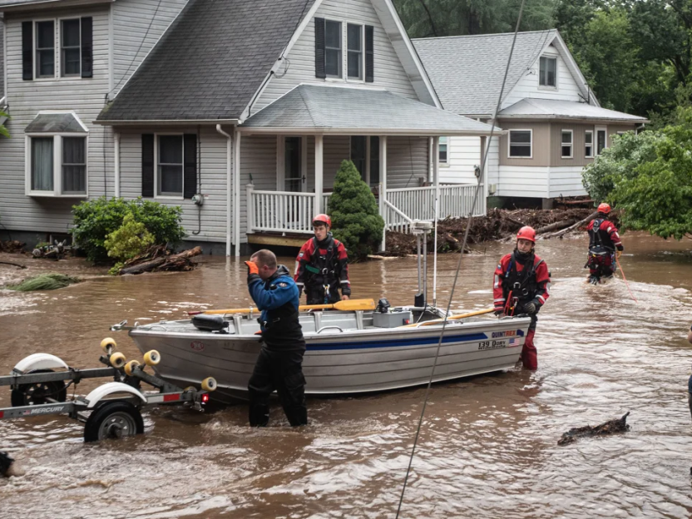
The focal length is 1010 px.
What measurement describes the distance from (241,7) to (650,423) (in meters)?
18.9

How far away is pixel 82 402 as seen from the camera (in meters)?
8.67

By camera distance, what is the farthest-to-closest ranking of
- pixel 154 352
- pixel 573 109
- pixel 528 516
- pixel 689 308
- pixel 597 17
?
pixel 597 17, pixel 573 109, pixel 689 308, pixel 154 352, pixel 528 516

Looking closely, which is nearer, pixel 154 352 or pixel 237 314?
pixel 154 352

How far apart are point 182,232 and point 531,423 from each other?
1459cm

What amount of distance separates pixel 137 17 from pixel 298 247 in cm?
736

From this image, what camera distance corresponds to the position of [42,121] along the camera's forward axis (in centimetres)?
2603

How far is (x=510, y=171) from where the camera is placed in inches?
1393

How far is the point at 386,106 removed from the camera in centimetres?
2561

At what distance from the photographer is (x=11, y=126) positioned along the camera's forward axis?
26802mm

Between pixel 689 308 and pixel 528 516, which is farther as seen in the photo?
pixel 689 308

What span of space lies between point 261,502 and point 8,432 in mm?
3142

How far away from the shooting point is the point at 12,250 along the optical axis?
84.5 ft

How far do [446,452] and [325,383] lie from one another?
1.82 m

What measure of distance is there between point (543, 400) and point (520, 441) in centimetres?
156

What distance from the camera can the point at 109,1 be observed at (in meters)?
24.3

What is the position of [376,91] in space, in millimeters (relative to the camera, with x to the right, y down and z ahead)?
(808, -4460, 26872)

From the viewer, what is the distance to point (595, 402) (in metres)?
10.8

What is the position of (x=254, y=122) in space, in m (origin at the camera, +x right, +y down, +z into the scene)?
(-2.07, -3.08, 22.77)

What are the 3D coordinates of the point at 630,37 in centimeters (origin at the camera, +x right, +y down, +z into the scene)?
(1438, -1119, 5091)

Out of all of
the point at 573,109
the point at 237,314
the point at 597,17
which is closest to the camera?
the point at 237,314

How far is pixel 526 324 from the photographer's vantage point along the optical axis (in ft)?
38.0
